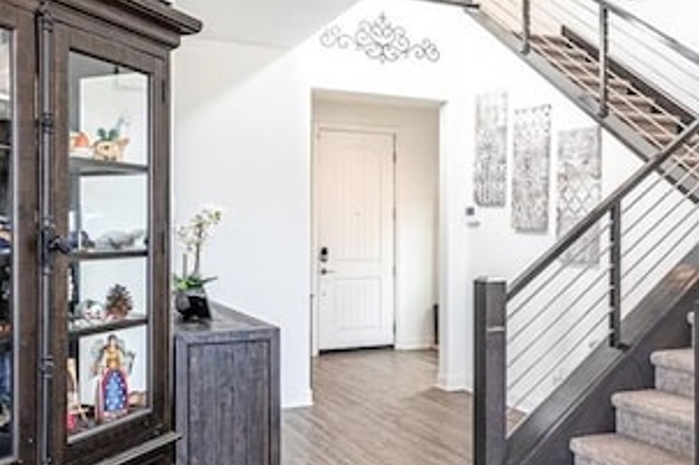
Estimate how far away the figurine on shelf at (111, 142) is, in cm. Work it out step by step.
Endpoints: (119, 117), (119, 161)
Real span: about 12.6 cm
Apparent span = 161 - 117 = 44 px
Focal length: about 750 px
Depth = focal length * real span / apparent span = 750 * 12.6 / 44 = 214.8 cm
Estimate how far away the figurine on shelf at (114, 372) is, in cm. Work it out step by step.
Endpoints: (113, 334), (113, 419)
Real span: about 23.9 cm
Apparent span = 419 - 334 = 85 px
Depth = focal length * real span / apparent span = 750 * 23.9 / 85 = 210.9 cm
